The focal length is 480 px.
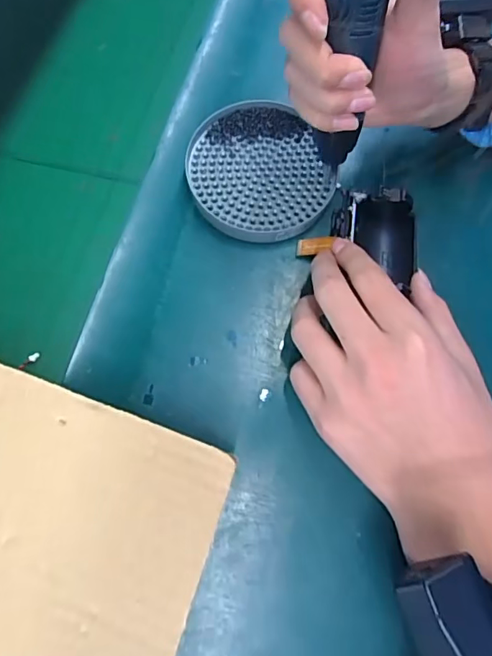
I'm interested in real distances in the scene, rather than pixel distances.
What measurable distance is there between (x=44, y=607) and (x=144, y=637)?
0.047 m

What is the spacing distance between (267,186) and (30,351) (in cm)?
19.9

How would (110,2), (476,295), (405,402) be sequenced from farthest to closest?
(110,2) > (476,295) > (405,402)

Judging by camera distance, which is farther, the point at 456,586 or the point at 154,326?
the point at 154,326

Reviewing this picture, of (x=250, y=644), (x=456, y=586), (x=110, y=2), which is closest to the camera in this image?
(x=456, y=586)

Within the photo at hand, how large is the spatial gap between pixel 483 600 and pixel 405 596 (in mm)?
33

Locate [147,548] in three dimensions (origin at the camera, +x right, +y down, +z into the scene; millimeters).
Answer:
(-45, 93, 264)

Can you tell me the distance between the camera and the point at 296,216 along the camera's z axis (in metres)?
0.344

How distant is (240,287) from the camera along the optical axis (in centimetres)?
34.5

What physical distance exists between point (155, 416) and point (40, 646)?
112mm

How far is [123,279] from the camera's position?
0.341 metres

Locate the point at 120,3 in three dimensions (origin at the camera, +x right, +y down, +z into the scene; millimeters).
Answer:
(-125, -325, 414)

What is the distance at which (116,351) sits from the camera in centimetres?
33.3

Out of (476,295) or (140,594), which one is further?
(476,295)

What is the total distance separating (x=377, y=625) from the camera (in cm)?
30.7

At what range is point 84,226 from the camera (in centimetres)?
37.0

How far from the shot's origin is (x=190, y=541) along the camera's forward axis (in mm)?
263

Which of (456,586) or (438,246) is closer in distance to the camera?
(456,586)

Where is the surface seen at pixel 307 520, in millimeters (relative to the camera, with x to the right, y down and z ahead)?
(37, 100, 319)

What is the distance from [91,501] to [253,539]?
97mm

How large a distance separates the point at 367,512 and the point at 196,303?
6.36 inches

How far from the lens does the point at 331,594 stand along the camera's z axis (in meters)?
0.310

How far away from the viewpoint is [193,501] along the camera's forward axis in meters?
0.267
